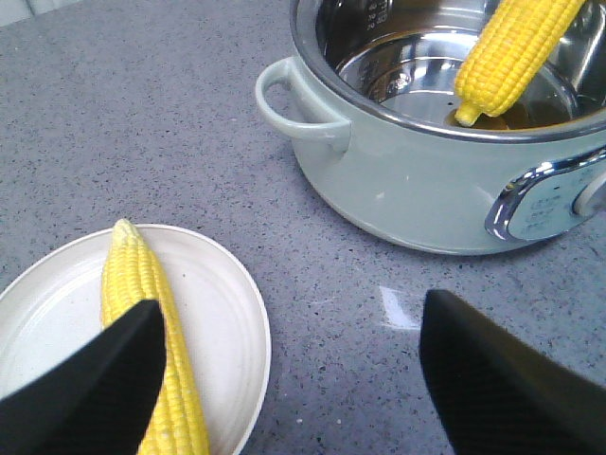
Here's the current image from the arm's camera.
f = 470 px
Were the corn dragged directly toward the gripper, would it drift left or right in this view? Answer: left
To look directly at the white plate at pixel <51, 305>, should a person facing the camera head-on turn right or left? Answer: right
Would pushing the corn toward the gripper mean moving it leftward in the camera's view? Answer: yes
